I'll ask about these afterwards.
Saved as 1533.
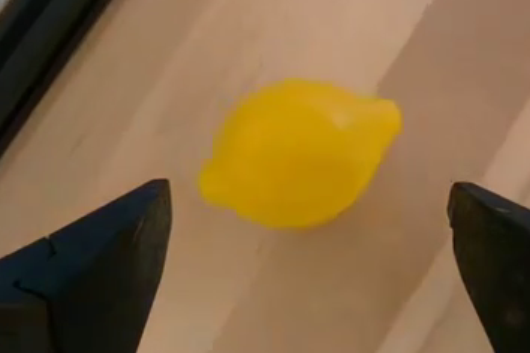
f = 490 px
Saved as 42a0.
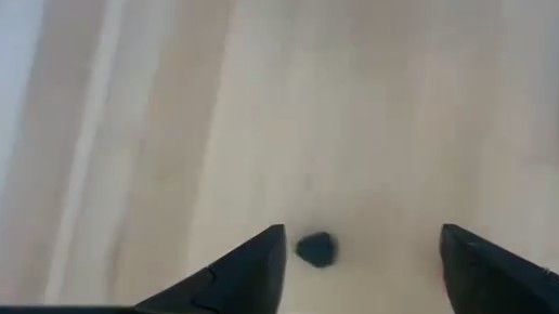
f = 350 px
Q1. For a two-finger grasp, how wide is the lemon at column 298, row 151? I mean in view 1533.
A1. About 45 mm.

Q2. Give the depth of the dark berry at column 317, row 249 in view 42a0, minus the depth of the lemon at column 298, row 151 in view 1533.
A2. 97 mm.

